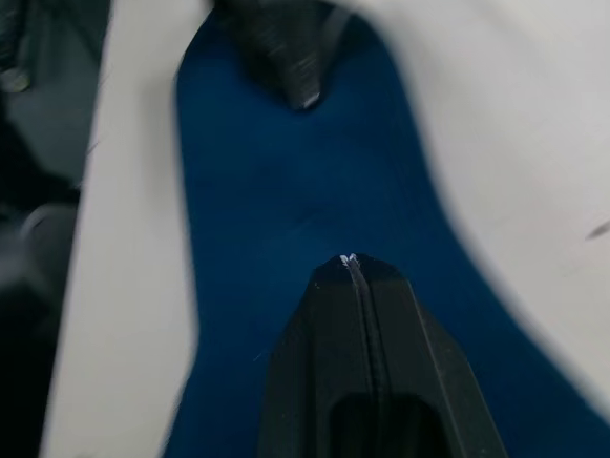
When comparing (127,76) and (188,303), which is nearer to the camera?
(188,303)

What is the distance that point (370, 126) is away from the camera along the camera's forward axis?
13.1 centimetres

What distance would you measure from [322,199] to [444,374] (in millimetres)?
71

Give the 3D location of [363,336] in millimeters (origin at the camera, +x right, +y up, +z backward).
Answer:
(9, -17, -63)

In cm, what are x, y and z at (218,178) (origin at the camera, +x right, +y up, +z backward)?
(-2.8, 1.6, -13.4)

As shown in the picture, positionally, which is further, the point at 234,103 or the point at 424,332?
the point at 234,103

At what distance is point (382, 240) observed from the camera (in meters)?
0.11

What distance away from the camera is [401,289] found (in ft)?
0.23

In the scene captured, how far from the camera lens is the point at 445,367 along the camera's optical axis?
2.40 inches

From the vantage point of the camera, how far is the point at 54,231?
0.27 metres

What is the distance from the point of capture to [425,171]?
129 mm

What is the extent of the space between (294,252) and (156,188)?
6.2cm

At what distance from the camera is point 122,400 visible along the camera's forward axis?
108 millimetres

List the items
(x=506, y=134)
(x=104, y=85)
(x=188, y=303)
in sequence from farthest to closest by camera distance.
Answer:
(x=104, y=85) > (x=506, y=134) > (x=188, y=303)

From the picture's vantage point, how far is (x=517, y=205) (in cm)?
12.5

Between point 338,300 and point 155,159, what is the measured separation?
0.362ft

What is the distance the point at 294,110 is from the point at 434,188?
0.169 ft

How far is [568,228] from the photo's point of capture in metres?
0.12

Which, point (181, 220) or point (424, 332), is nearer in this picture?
point (424, 332)

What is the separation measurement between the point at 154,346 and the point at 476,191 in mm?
106

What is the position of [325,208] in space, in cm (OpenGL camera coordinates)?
(0.6, 0.6, -12.0)

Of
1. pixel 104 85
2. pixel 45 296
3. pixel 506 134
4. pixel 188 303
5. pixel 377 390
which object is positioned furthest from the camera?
pixel 45 296

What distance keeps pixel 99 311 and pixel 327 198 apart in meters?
0.08
